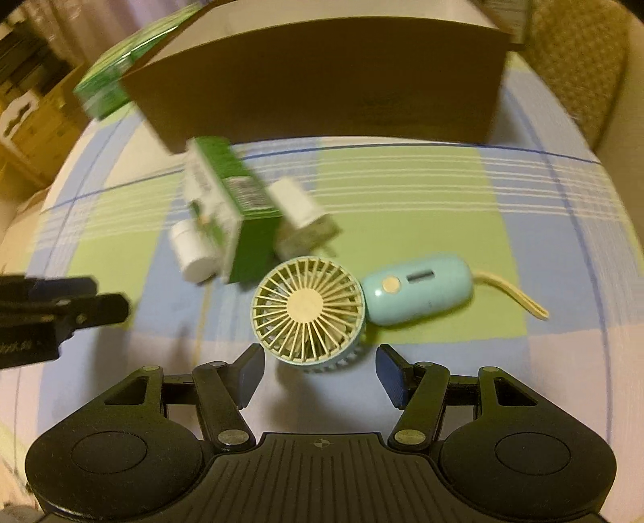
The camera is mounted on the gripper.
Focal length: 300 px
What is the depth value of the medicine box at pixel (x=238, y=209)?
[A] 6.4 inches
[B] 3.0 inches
A
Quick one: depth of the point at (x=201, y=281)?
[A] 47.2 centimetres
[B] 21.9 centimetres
B
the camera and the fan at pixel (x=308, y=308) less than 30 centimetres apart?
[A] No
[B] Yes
B
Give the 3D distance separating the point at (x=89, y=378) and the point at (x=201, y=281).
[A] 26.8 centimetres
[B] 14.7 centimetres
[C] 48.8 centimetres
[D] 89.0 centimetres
B
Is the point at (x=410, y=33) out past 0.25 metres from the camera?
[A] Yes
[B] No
B
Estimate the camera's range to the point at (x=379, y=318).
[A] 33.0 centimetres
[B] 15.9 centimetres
B
